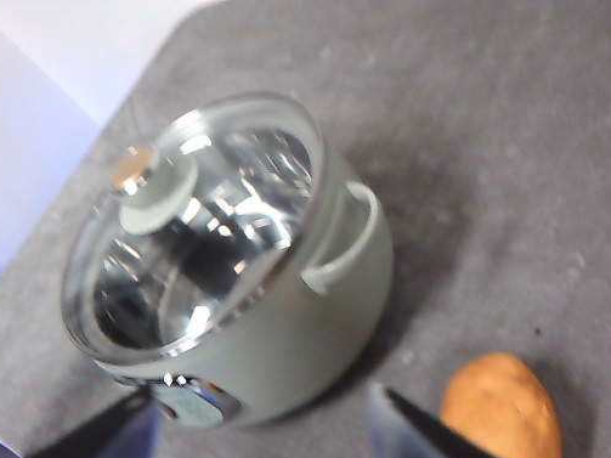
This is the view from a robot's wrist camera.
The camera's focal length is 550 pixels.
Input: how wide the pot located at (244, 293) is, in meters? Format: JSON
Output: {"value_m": 0.215}
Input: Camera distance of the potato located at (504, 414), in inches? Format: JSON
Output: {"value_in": 11.6}
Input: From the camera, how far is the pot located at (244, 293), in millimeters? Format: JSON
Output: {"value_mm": 328}
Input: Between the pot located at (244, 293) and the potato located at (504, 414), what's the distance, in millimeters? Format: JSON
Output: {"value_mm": 158}
